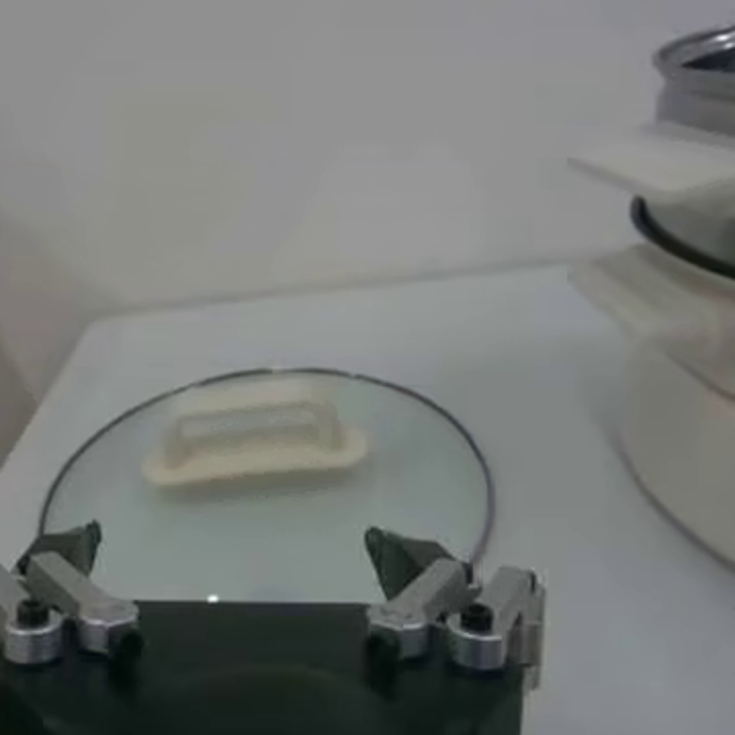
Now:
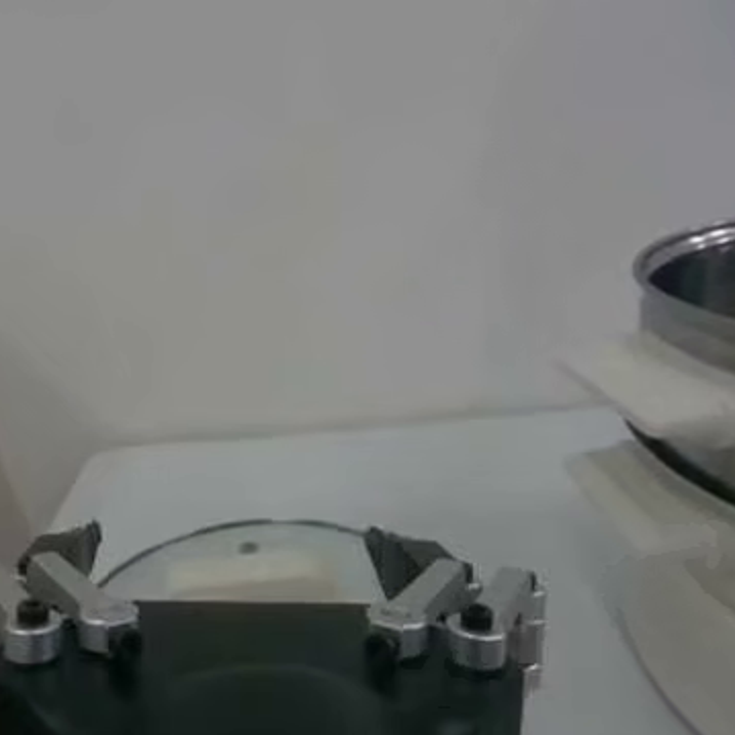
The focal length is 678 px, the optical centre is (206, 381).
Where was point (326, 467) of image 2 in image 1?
[327, 324]
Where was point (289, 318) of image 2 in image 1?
[290, 173]
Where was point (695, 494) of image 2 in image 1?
[702, 279]
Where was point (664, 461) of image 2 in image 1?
[672, 253]
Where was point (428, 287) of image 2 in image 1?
[435, 136]
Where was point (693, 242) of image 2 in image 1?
[719, 40]
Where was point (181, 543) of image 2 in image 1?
[181, 394]
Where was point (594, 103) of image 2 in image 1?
out of view
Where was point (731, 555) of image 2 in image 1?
out of view
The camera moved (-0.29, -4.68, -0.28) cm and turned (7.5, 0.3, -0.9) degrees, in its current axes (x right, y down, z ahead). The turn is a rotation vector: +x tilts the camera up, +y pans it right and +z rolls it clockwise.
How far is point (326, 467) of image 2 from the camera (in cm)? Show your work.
Same point in image 1: (327, 324)
Lens distortion: small
Corrected for the turn = (327, 324) rotated by (-7.5, -0.3, 0.9) degrees = (323, 415)
Parallax in y = 415 − 467 = -52 px
Pixels from centre = 415 − 381 = 34 px
Depth = (focal length × move down − pixels from centre × move ahead) / parallax = (678 × (-4.68) − 34 × (-0.28)) / (-52) = (-3173.04 − (-9.52)) / (-52) = -3163.52 / (-52) = 60.8 cm
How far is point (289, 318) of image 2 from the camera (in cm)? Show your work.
Same point in image 1: (290, 173)
Lens distortion: small
Corrected for the turn = (290, 173) rotated by (-7.5, -0.3, 0.9) degrees = (286, 268)
Parallax in y = 268 − 318 = -50 px
Pixels from centre = 268 − 381 = -113 px
Depth = (focal length × move down − pixels from centre × move ahead) / parallax = (678 × (-4.68) − (-113) × (-0.28)) / (-50) = (-3173.04 − 31.64) / (-50) = -3204.68 / (-50) = 64.1 cm
